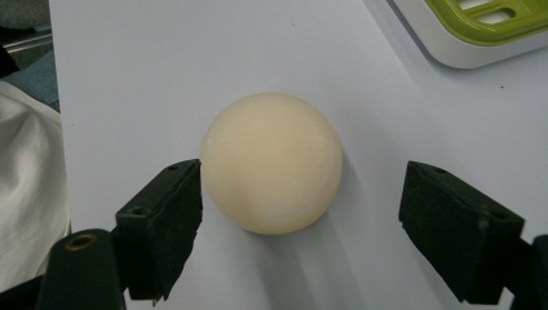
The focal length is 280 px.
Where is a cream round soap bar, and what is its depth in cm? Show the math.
Location: (273, 153)
Edges: (221, 112), (322, 213)
Apparent size = sqrt((322 - 221)^2 + (213 - 112)^2) = 143 px
Actual size ≈ 6.5 cm
Distance from the camera = focal length * actual size / apparent size = 280 * 6.5 / 143 = 12.7 cm
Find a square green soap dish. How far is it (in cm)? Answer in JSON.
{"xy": [474, 32], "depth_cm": 14.5}
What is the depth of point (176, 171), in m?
0.087
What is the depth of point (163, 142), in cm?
16.4
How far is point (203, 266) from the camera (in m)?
0.138
